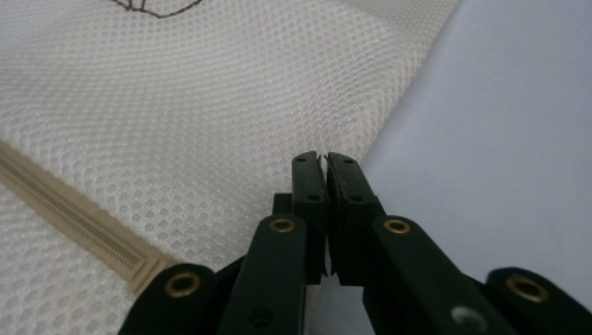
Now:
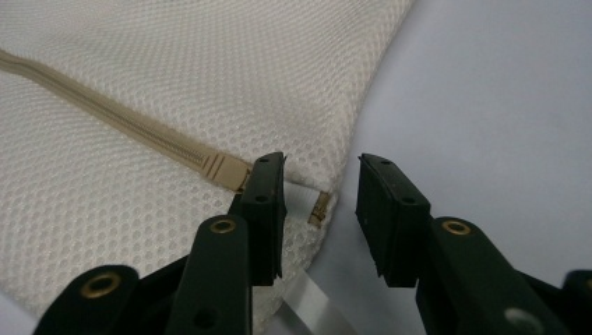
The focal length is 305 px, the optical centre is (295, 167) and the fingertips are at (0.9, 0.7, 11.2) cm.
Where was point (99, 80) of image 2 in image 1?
[14, 129]
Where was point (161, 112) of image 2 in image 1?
[94, 186]
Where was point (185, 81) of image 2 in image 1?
[123, 140]
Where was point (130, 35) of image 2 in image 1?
[73, 69]
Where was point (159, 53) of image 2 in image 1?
[105, 97]
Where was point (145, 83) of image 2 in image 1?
[79, 141]
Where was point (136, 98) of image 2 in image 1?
[61, 161]
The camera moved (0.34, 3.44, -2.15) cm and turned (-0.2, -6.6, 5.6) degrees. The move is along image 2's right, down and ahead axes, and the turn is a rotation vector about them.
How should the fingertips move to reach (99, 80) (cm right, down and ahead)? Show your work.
Match in image 1: (14, 129)
Lens distortion: small
Corrected for the turn = (14, 129) rotated by (0.2, 6.6, -5.6) degrees = (71, 155)
Parallax in y = 155 − 80 = 75 px
Pixels from centre = 155 − 167 = -12 px
Depth = (focal length × move down − pixels from centre × move ahead) / parallax = (305 × 3.44 − (-12) × (-2.15)) / 75 = (1049.2 − 25.8) / 75 = 1023.4 / 75 = 13.6 cm
Right of the camera = (x − centre x) × depth / focal length = (99 − 295) × 13.6 / 305 = -8.7 cm
Down from the camera = (y − centre y) × depth / focal length = (80 − 167) × 13.6 / 305 = -3.9 cm
Offset = (right, down, depth) − fingertips = (-8.7, -3.9, 13.6) − (0.9, 0.7, 11.2) = (-9.6, -4.6, 2.4) cm
Is that point where the fingertips would close? no
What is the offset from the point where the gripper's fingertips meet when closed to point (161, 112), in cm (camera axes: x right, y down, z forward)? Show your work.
Match in image 1: (94, 186)
Lens distortion: small
Corrected for the turn = (94, 186) rotated by (0.2, 6.6, -5.6) degrees = (144, 200)
Parallax in y = 200 − 112 = 88 px
Pixels from centre = 200 − 167 = 33 px
Depth = (focal length × move down − pixels from centre × move ahead) / parallax = (305 × 3.44 − 33 × (-2.15)) / 88 = (1049.2 − (-70.95)) / 88 = 1120.15 / 88 = 12.7 cm
Right of the camera = (x − centre x) × depth / focal length = (161 − 295) × 12.7 / 305 = -5.6 cm
Down from the camera = (y − centre y) × depth / focal length = (112 − 167) × 12.7 / 305 = -2.3 cm
Offset = (right, down, depth) − fingertips = (-5.6, -2.3, 12.7) − (0.9, 0.7, 11.2) = (-6.5, -3.0, 1.5) cm
Is that point where the fingertips would close? no
